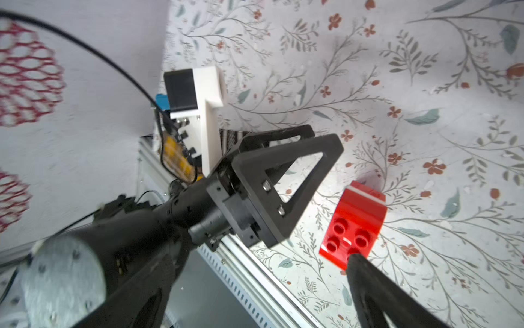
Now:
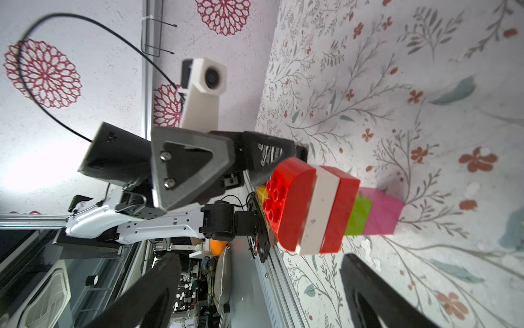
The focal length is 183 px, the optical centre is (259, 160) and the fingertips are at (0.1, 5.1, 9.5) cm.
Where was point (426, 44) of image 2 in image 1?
[406, 69]
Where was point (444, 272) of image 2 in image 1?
[406, 233]
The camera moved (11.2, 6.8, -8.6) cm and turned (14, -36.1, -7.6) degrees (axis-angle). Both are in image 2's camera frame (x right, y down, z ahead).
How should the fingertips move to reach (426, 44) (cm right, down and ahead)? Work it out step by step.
Same point in image 1: (406, 69)
Lens distortion: small
Corrected for the turn = (406, 69) rotated by (-14, 36.1, 7.6) degrees = (867, 79)
Parallax in x = 867 - 426 = 441 px
Pixels from centre = 867 - 259 = 608 px
Depth = (focal length * move right - pixels from centre * move ahead) / parallax = (183 * 11.2 - 608 * (-8.6)) / 441 = (2049.6 - (-5228.8)) / 441 = 7278.4 / 441 = 16.5 cm
Right of the camera: about 15.1 cm
Down from the camera: about -9.8 cm
Offset = (right, down, depth) - fingertips = (15.1, -9.8, 16.5) - (0.1, 5.1, 9.5) = (15.0, -14.9, 7.0) cm
Between the fingers? no
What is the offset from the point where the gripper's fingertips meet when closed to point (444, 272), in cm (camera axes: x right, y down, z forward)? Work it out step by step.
Same point in image 1: (406, 233)
Lens distortion: small
Corrected for the turn = (406, 233) rotated by (-14, 36.1, 7.6) degrees = (1170, 715)
Parallax in x = 1170 - 444 = 726 px
Pixels from centre = 1170 - 259 = 911 px
Depth = (focal length * move right - pixels from centre * move ahead) / parallax = (183 * 11.2 - 911 * (-8.6)) / 726 = (2049.6 - (-7834.6)) / 726 = 9884.2 / 726 = 13.6 cm
Right of the camera: about 13.7 cm
Down from the camera: about 7.7 cm
Offset = (right, down, depth) - fingertips = (13.7, 7.7, 13.6) - (0.1, 5.1, 9.5) = (13.6, 2.6, 4.1) cm
Between the fingers? no
